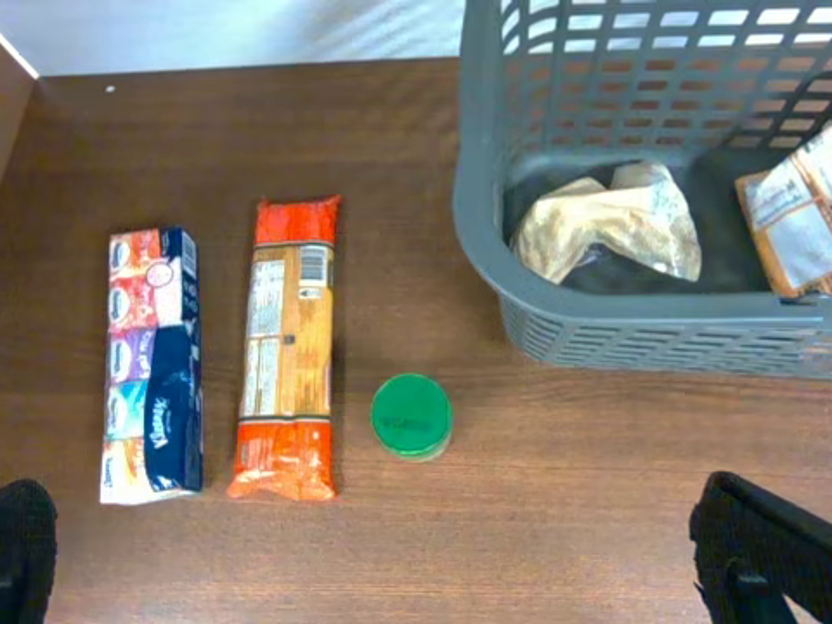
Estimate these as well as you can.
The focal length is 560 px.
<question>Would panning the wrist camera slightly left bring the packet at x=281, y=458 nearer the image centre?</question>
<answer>yes</answer>
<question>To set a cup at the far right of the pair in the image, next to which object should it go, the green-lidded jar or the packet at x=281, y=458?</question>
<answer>the green-lidded jar</answer>
